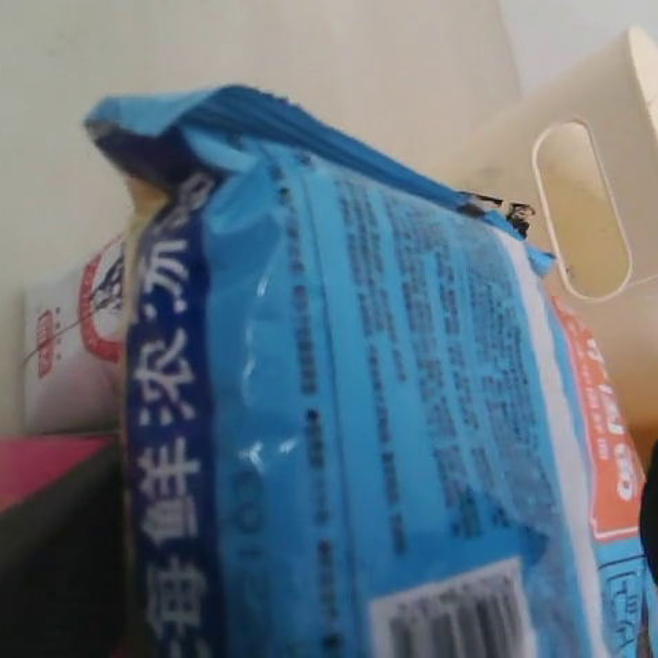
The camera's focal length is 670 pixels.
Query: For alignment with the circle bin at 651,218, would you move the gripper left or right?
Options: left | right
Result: right
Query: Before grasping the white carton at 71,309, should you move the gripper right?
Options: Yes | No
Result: No
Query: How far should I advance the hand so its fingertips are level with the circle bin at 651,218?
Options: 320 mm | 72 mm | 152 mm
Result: 152 mm
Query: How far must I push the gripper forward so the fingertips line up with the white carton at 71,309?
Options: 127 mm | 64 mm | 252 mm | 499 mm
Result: 64 mm
